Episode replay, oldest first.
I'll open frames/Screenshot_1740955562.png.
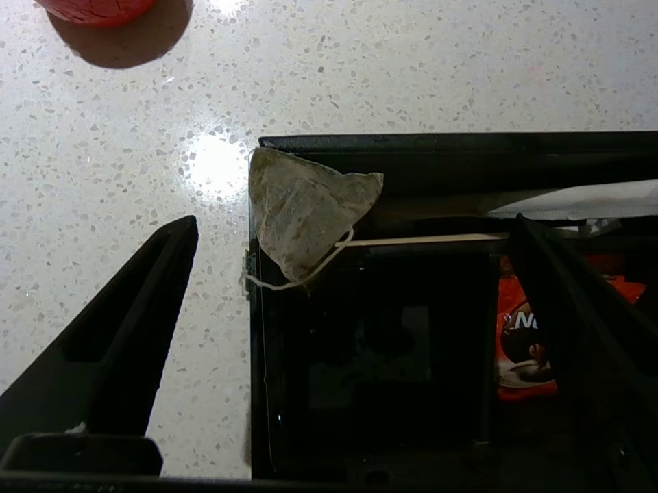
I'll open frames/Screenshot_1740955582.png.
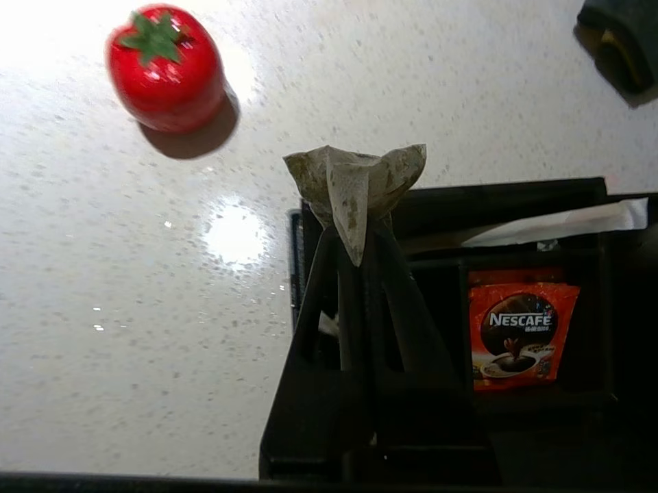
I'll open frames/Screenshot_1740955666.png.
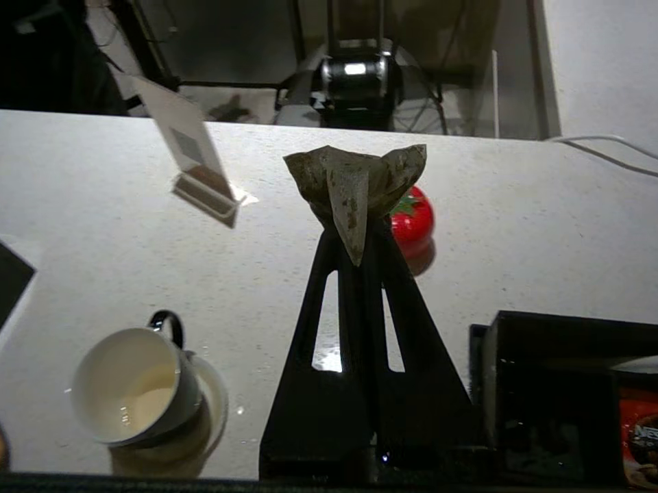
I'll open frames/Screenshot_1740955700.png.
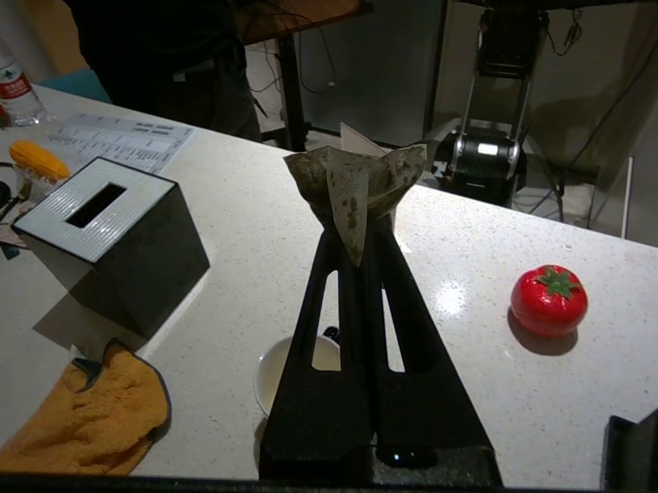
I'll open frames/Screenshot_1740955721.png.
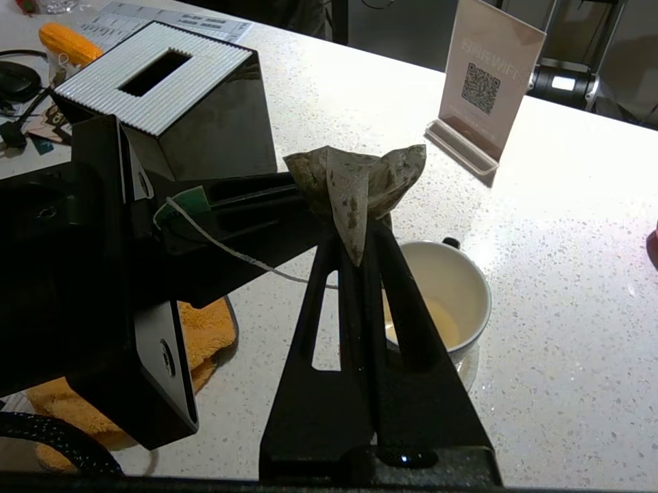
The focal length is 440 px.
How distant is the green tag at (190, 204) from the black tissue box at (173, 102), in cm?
25.2
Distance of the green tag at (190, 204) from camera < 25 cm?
yes
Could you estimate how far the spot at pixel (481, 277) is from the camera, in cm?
31.6
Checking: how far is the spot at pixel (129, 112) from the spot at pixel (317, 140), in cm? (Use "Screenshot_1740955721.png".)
24.4
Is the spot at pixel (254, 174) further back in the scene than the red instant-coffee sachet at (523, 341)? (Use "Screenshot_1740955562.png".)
no
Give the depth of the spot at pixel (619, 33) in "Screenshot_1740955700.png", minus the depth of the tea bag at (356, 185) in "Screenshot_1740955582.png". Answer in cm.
138.7
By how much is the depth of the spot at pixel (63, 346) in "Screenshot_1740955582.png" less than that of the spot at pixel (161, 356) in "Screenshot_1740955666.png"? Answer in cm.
9.7
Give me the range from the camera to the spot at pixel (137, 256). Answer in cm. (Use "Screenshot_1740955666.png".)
52.1
